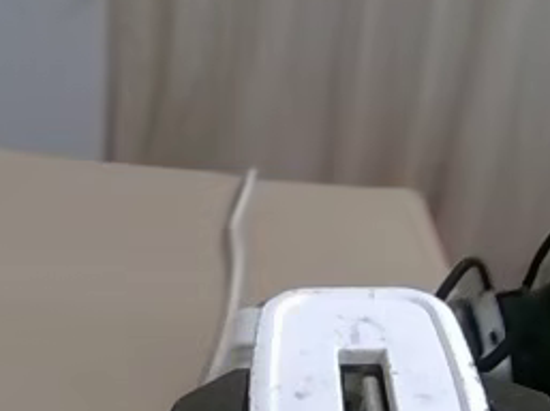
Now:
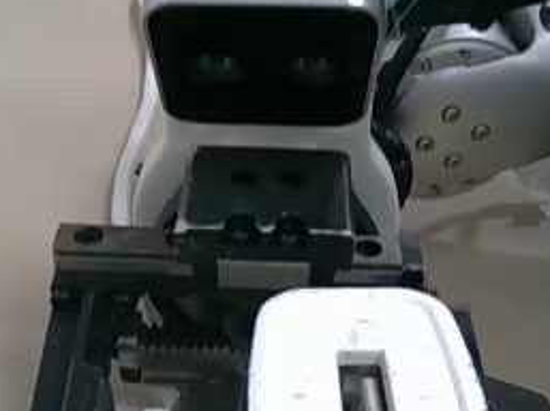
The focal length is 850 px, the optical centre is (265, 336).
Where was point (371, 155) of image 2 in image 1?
out of view
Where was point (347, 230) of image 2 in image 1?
out of view
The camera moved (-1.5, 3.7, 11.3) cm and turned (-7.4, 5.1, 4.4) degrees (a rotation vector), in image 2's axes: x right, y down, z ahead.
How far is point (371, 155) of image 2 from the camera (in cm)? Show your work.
Match in image 1: out of view, so can't triangulate
Estimated depth ≈ 18.3 cm
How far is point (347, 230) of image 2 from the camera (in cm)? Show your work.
Match in image 1: out of view, so can't triangulate
Estimated depth ≈ 16.7 cm
